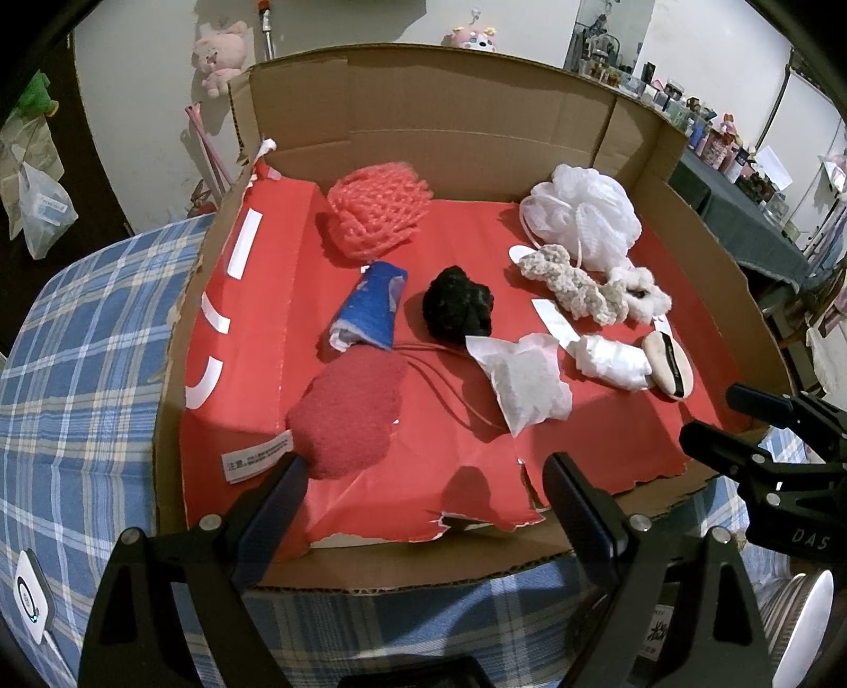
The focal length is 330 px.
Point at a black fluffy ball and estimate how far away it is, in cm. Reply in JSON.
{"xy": [458, 302], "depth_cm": 16.1}
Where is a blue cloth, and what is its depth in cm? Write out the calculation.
Location: (374, 307)
Endpoints: (343, 302), (395, 314)
Size in pixels = √((395 − 343)² + (314 − 302)²) = 53 px
Physical size ≈ 2.8 cm
Distance = focal length × physical size ÷ size in pixels = 330 × 2.8 ÷ 53 = 17.4 cm
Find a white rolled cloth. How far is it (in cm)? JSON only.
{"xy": [614, 363], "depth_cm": 16.9}
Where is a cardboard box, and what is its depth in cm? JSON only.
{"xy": [466, 122], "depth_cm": 19.3}
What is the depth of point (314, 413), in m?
0.13
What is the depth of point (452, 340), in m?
0.17
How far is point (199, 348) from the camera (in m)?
0.12
